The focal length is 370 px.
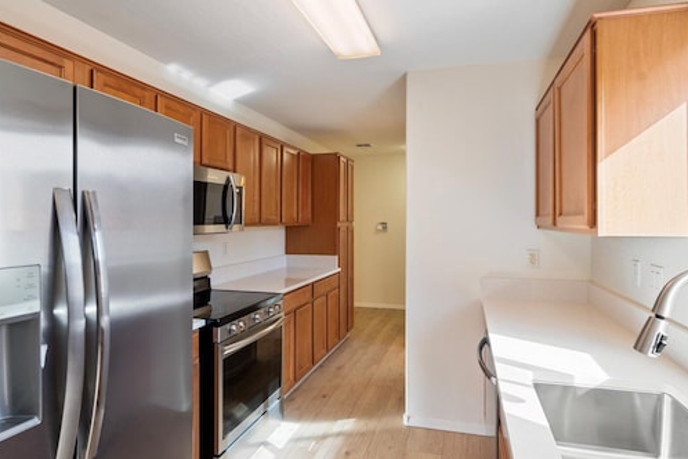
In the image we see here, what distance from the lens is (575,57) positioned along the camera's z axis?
4.53 ft

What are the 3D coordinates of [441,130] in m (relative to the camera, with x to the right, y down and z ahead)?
(0.69, -0.69, 2.49)

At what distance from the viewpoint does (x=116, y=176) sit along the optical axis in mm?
1173

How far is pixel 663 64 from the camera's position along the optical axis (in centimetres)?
117

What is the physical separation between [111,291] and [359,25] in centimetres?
164

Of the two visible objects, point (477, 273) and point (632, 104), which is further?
point (477, 273)

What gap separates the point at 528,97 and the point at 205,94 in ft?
7.81

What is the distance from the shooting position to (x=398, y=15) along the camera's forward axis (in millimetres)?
1847

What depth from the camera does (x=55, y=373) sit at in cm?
98

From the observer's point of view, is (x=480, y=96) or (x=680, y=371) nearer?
(x=680, y=371)

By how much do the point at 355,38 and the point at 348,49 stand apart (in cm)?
14

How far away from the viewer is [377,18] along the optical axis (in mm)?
1880

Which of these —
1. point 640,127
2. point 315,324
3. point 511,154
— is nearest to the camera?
point 640,127

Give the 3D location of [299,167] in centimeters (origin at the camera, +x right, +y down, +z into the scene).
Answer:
(-45, -64, 382)

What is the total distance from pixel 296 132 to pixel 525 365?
12.2ft

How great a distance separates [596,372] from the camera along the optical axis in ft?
3.99

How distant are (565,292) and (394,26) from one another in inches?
75.3

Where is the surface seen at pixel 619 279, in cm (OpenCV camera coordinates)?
(144, 26, 182)

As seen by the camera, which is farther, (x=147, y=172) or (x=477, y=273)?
(x=477, y=273)

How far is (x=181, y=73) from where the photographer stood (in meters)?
2.63

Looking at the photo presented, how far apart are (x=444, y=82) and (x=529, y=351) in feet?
6.05

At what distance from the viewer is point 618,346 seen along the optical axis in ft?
4.80

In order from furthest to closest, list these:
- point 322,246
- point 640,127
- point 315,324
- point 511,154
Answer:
point 322,246
point 315,324
point 511,154
point 640,127
